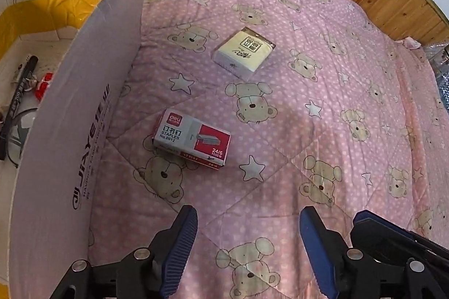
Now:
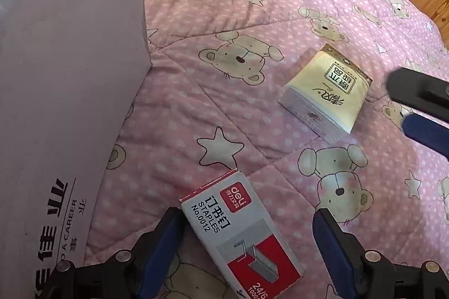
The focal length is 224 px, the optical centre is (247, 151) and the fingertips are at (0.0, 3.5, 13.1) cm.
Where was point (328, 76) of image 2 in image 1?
[242, 44]
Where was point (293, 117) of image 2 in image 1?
[222, 68]
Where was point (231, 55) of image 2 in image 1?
[186, 38]
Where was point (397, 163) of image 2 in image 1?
[298, 94]
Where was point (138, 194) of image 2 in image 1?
[139, 104]
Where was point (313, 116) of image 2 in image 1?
[233, 65]
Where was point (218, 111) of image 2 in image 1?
[179, 66]
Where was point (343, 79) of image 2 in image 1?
[252, 45]
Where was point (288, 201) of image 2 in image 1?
[220, 108]
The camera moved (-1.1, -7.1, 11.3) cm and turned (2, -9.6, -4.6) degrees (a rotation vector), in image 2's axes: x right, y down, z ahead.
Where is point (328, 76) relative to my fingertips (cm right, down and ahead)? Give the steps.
In image 1: (242, 44)
Lens distortion: too large to triangulate
Depth: about 15.2 cm
Right of the camera: about 6.0 cm
Down from the camera: about -5.6 cm
From the fingertips = (right, down, depth) - fingertips = (6.0, -5.6, 15.2) - (0.0, 3.5, 13.1) = (6.0, -9.1, 2.1) cm
Between the fingers? no
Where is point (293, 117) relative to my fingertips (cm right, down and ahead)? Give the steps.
In image 1: (222, 68)
Lens distortion: too large to triangulate
Depth: about 16.0 cm
Right of the camera = (x - centre x) * depth / focal length = (293 - 247) * 16.0 / 224 = 3.3 cm
Down from the camera = (y - centre y) * depth / focal length = (117 - 151) * 16.0 / 224 = -2.4 cm
From the fingertips = (right, down, depth) - fingertips = (3.3, -2.4, 16.0) - (0.0, 3.5, 13.1) = (3.3, -5.9, 2.9) cm
Between the fingers? no
